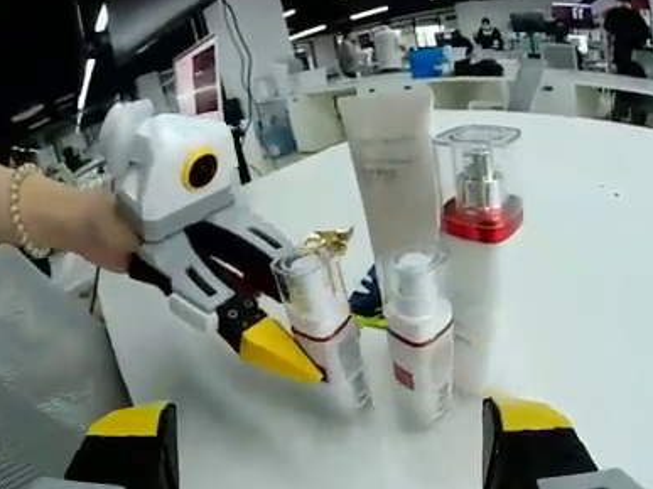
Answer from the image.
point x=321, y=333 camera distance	18.0cm
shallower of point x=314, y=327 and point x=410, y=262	point x=410, y=262
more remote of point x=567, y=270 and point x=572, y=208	point x=572, y=208
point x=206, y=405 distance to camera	25.5cm
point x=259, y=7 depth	420.7cm
